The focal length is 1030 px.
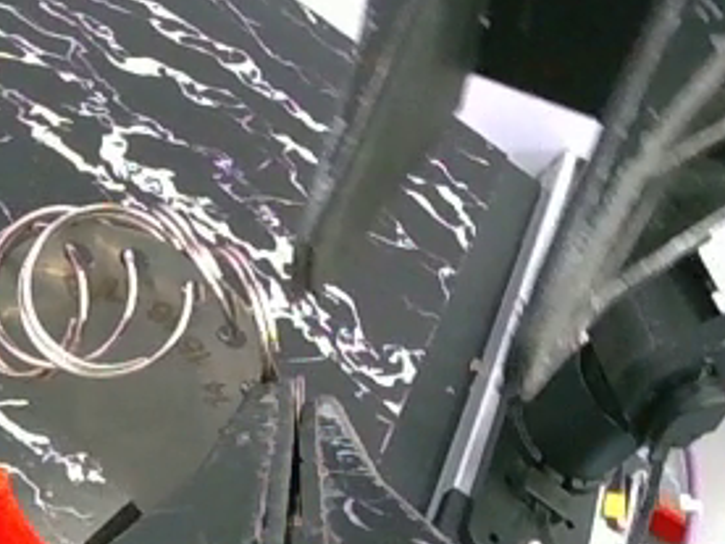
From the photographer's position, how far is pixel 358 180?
0.164m

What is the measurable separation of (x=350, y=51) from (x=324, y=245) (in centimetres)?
61.3

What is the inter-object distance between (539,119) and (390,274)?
0.256m

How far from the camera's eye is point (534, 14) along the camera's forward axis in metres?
0.205

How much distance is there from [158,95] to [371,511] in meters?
0.538

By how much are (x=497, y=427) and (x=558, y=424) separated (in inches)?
1.39

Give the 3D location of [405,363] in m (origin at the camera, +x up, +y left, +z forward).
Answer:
(-0.052, -0.024, 0.579)

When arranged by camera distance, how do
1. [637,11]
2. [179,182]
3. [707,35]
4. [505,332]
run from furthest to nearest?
[505,332] > [179,182] > [637,11] > [707,35]

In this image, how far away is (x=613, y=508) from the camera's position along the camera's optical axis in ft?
1.944

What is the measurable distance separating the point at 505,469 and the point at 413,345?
8.8cm

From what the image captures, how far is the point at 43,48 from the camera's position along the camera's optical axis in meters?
0.580

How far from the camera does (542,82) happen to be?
8.41 inches

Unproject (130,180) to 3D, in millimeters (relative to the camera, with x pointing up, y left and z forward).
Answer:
(50, 126, 551)

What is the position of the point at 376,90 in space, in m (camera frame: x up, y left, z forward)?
(0.029, -0.002, 0.163)

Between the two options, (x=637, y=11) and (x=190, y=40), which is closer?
(x=637, y=11)

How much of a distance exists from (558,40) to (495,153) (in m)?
0.575

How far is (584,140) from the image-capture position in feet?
2.731

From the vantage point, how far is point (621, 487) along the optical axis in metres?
0.608

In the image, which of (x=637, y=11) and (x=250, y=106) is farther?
(x=250, y=106)

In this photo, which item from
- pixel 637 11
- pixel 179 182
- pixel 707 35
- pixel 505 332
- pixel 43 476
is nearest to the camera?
pixel 707 35

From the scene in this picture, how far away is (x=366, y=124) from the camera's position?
16.2cm

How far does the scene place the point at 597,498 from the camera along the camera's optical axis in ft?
1.906

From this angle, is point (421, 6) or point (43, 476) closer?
point (421, 6)
